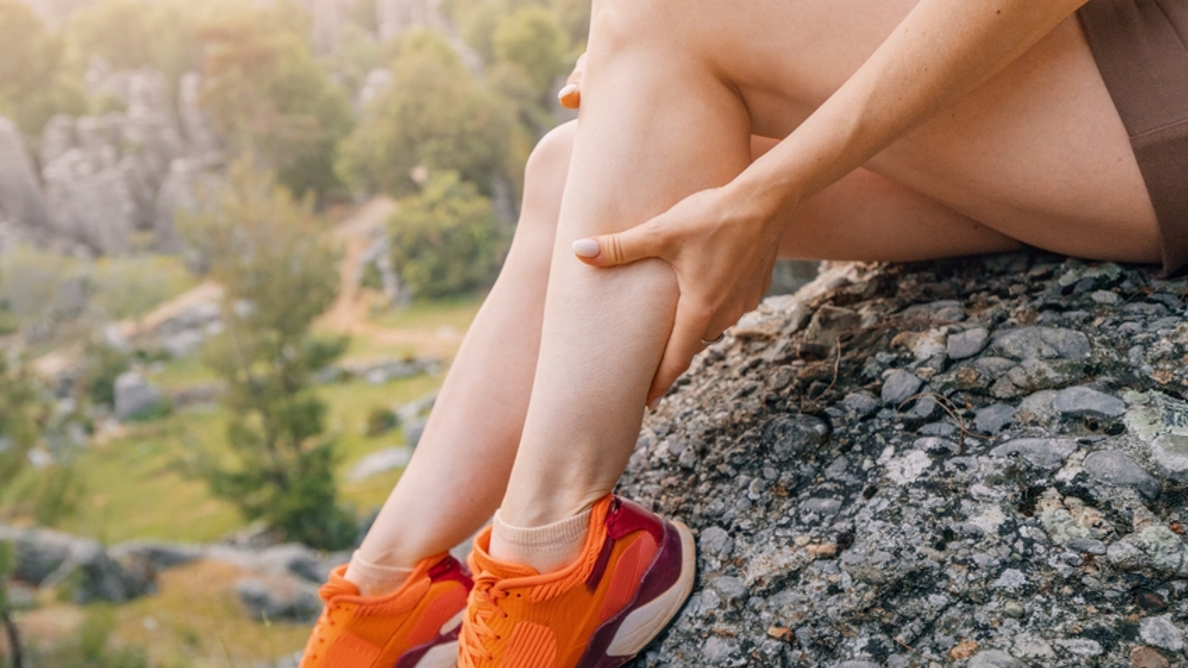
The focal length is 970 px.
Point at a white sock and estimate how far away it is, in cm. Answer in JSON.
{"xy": [540, 542], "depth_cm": 83.8}
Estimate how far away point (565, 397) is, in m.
0.83
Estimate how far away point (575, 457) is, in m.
0.83
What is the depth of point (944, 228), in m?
0.99
